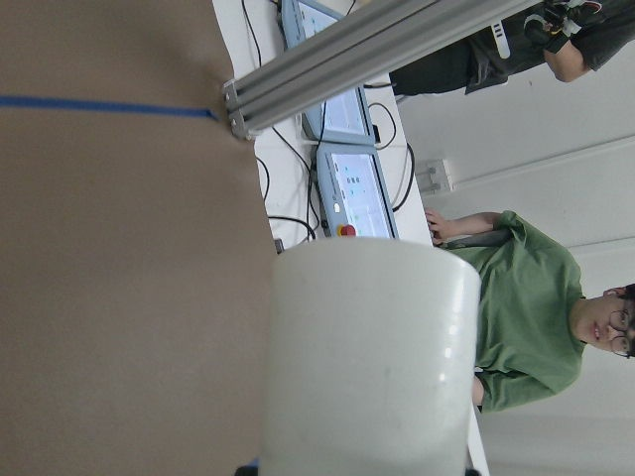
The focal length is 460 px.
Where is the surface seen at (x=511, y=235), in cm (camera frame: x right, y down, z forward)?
(63.8, -0.3, 151.8)

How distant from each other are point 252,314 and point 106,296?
0.566ft

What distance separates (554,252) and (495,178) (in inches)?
35.67

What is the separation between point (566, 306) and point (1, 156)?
1.44 meters

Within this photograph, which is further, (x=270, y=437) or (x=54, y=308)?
(x=54, y=308)

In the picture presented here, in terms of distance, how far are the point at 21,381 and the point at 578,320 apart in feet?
4.48

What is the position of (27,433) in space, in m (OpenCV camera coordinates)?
(-0.216, 0.146, 0.338)

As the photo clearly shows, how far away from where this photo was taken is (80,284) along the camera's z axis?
15.33 inches

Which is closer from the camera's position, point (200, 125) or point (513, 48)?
point (200, 125)

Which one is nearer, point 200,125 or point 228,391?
point 228,391

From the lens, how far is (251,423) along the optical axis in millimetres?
501

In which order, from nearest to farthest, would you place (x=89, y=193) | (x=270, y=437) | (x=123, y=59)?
(x=270, y=437)
(x=89, y=193)
(x=123, y=59)

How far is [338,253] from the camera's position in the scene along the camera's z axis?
0.12 metres

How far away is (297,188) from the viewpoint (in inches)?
31.77

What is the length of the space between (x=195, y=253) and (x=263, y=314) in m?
0.12

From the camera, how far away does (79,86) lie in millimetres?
423

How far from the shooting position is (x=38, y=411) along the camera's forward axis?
347mm

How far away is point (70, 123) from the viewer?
40.9cm

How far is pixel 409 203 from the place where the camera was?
3.716 feet

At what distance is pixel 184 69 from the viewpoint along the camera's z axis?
20.60 inches

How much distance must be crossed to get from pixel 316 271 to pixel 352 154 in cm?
81.8

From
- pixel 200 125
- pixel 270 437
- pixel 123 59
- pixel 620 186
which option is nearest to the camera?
pixel 270 437

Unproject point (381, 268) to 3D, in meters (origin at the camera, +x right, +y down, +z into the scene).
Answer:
(0.016, 0.008, 0.116)
